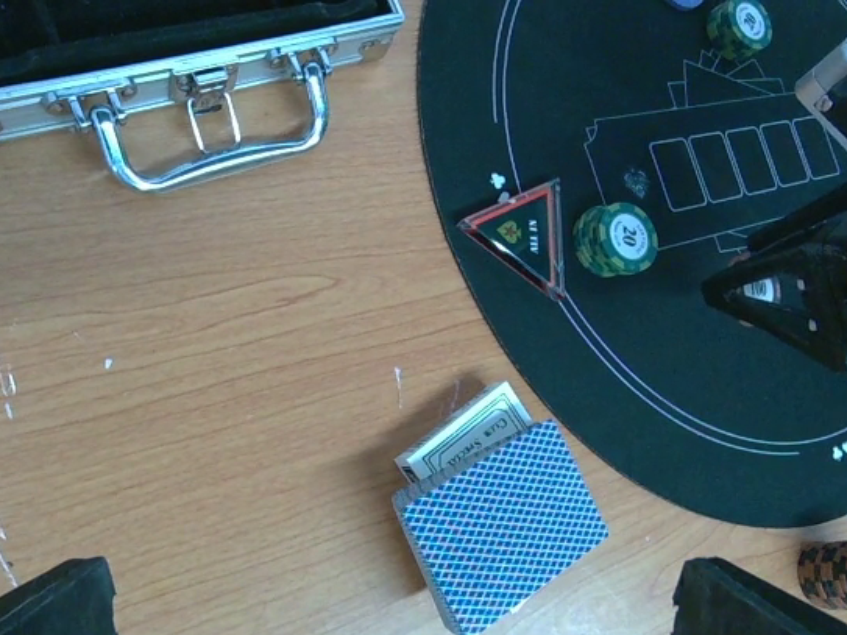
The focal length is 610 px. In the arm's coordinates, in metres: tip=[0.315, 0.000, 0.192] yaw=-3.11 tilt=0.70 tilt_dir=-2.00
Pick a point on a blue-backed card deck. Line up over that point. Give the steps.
Blue-backed card deck: pixel (498, 523)
Going straight down, the gripper lands at: (245, 530)
Gap right in the picture: about 0.102 m
Gap up in the picture: about 0.003 m
Picture right, in the arm's axes = (cos(yaw), sin(yaw)) = (cos(-3.11), sin(-3.11)) = (-1.000, -0.032)
Picture up, in the arm's axes = (-sin(yaw), cos(yaw)) = (0.032, -1.000)
Move = gap right * picture right + gap up * picture up = 0.102 * (-1.000, -0.032) + 0.003 * (0.032, -1.000) = (-0.102, -0.006) m
Target = tip + move = (0.315, 0.000) + (-0.102, -0.006) = (0.213, -0.006) m
Distance to move = sqrt((-0.102)^2 + (-0.006)^2) = 0.102 m
Lined up already (within 0.02 m)? 0.102 >= 0.02, so no
